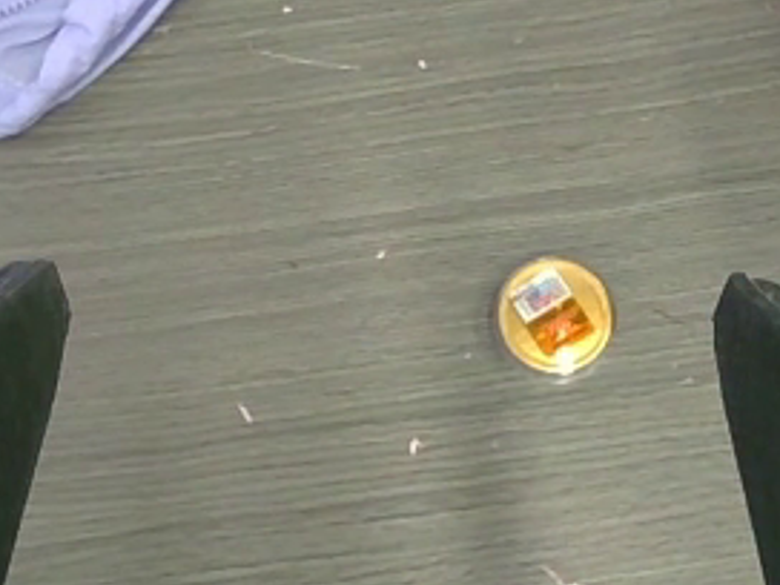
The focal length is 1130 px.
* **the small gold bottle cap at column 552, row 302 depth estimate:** 14.2 inches
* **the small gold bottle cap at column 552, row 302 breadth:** 1.5 inches
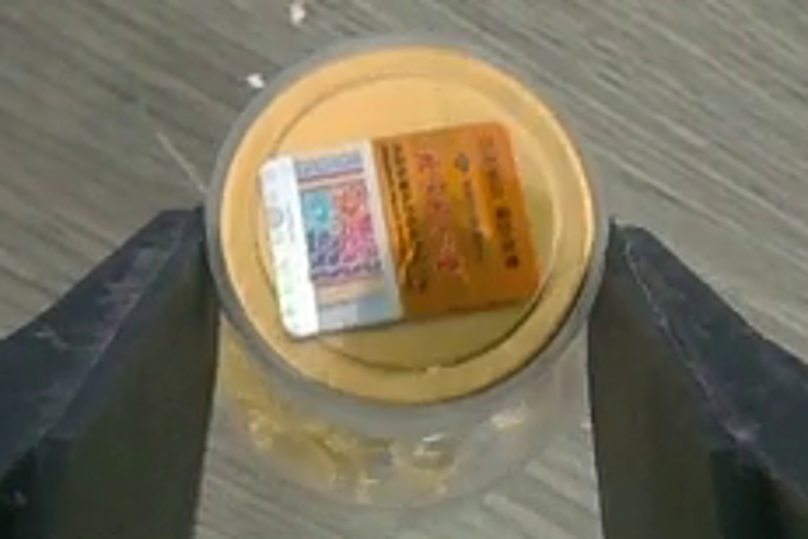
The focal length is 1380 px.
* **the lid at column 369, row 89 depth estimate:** 5.5 inches
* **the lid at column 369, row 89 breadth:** 1.5 inches
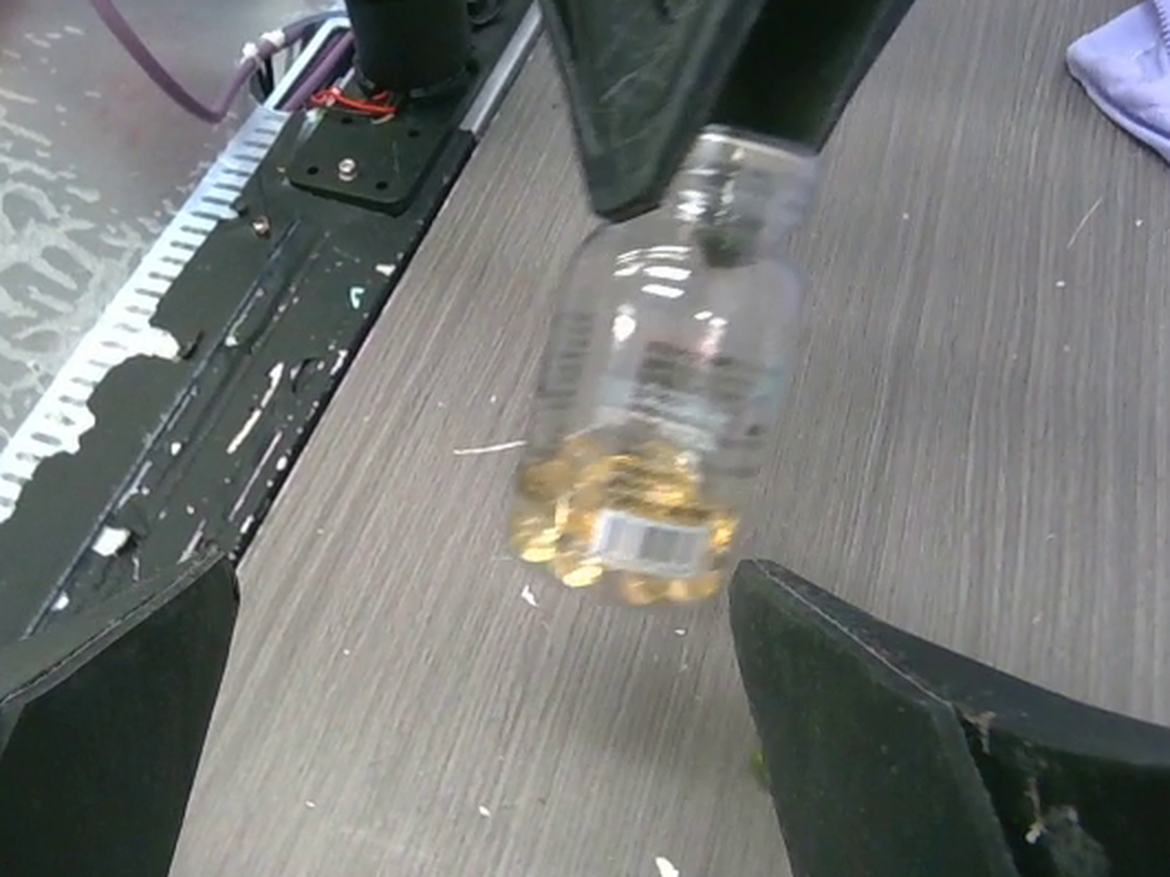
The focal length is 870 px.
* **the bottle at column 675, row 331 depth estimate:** 6.4 inches
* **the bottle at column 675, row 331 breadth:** 1.9 inches
